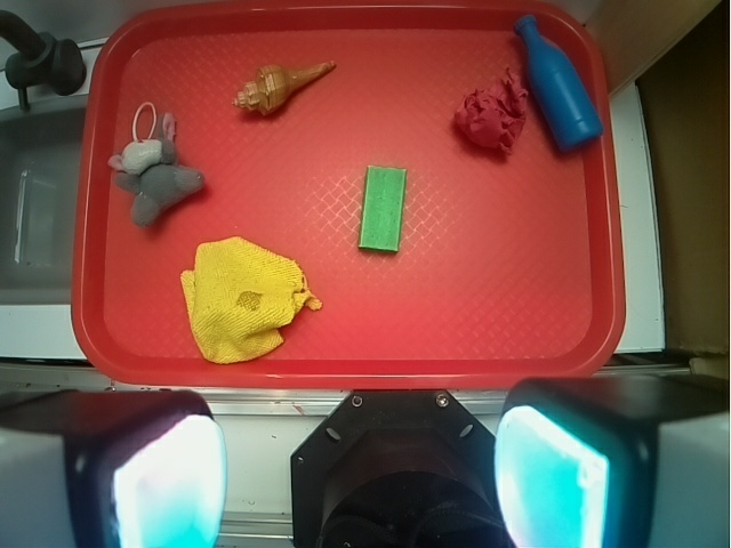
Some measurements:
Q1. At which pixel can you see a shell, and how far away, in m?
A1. (x=280, y=86), 0.28 m

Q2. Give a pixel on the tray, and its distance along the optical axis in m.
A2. (x=344, y=369), 0.27 m

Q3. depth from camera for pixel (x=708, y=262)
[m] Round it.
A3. 0.25 m

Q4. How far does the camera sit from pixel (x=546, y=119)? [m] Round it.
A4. 0.29 m

